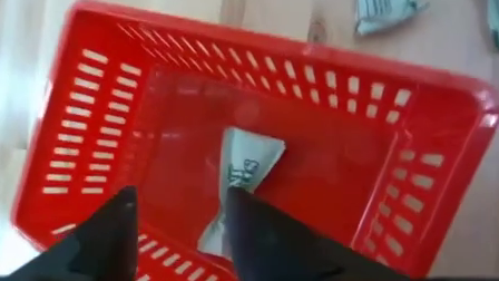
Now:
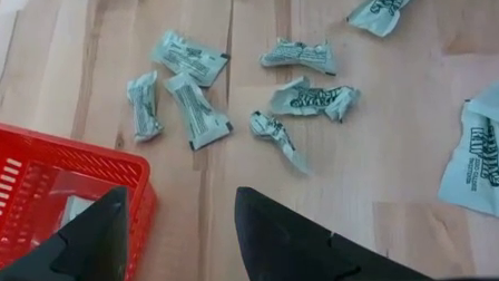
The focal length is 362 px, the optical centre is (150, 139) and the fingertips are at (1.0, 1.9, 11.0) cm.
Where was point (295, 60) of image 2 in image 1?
out of view
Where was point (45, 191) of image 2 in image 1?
[181, 112]
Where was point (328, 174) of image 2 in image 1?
out of view
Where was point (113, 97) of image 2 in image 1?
out of view
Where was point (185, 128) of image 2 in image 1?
[480, 3]
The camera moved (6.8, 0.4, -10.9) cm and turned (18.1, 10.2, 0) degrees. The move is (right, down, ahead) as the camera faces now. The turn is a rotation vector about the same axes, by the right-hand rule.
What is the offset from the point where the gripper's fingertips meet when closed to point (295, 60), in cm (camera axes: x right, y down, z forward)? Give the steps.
Match in image 1: out of view, so can't triangulate
Depth: about 24.4 cm
Right of the camera = (x - centre x) * depth / focal length = (295 - 150) * 24.4 / 362 = 9.8 cm
Down from the camera = (y - centre y) * depth / focal length = (60 - 139) * 24.4 / 362 = -5.3 cm
From the fingertips = (right, down, depth) - fingertips = (9.8, -5.3, 24.4) - (1.0, 1.9, 11.0) = (8.8, -7.2, 13.4) cm
Between the fingers? no
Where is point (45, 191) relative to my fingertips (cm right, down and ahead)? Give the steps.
Match in image 1: (181, 112)
Lens distortion: small
Corrected for the turn = (181, 112) rotated by (-18.1, -10.2, 0) degrees = (116, 228)
Disparity in x = 116 - 45 = 71 px
Pixels from centre = 116 - 150 = -34 px
Depth = (focal length * move right - pixels from centre * move ahead) / disparity = (362 * 6.8 - (-34) * (-10.9)) / 71 = (2461.6 - 370.6) / 71 = 2091 / 71 = 29.5 cm
Right of the camera = (x - centre x) * depth / focal length = (45 - 150) * 29.5 / 362 = -8.6 cm
Down from the camera = (y - centre y) * depth / focal length = (191 - 139) * 29.5 / 362 = 4.2 cm
From the fingertips = (right, down, depth) - fingertips = (-8.6, 4.2, 29.5) - (1.0, 1.9, 11.0) = (-9.6, 2.3, 18.5) cm
Between the fingers? no
